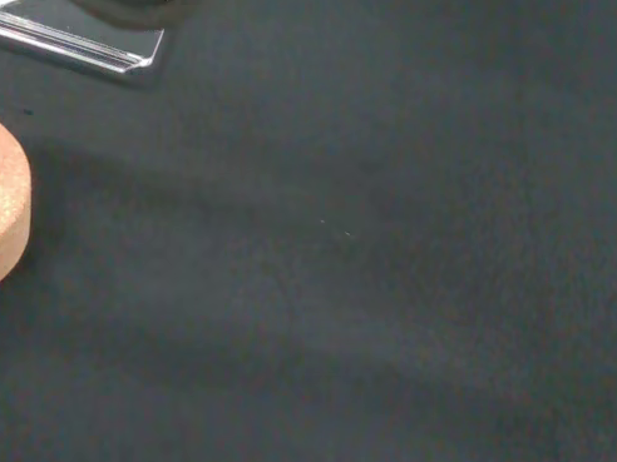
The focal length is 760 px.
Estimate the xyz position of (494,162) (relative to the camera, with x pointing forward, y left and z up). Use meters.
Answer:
(0.412, -0.100, 0.037)

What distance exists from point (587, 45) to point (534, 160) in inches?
5.36

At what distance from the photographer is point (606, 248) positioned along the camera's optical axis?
0.40m

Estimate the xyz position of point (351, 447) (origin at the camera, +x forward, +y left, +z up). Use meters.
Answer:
(0.290, -0.016, -0.082)

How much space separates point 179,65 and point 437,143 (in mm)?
139

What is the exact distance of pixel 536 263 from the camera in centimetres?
37.7

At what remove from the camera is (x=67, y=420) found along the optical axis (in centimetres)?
26.3

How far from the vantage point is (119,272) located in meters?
0.30

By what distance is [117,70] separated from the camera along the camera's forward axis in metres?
0.36

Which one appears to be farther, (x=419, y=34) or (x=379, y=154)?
(x=419, y=34)

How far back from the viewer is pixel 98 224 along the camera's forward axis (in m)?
0.31

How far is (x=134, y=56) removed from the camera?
372mm

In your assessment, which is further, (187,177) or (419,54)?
(419,54)

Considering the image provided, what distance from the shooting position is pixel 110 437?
0.26 metres

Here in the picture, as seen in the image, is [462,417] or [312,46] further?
[312,46]

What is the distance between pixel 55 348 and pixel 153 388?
38 millimetres

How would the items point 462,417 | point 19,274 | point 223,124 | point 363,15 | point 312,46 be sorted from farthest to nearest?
point 363,15, point 312,46, point 223,124, point 462,417, point 19,274

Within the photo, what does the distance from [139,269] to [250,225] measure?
54mm

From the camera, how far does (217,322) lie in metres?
0.30

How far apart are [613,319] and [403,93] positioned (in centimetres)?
16.0

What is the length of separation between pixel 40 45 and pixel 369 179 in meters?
0.17

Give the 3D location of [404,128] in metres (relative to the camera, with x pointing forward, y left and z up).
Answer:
(0.406, -0.051, 0.055)

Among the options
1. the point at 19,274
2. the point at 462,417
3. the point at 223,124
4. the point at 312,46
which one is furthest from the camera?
the point at 312,46
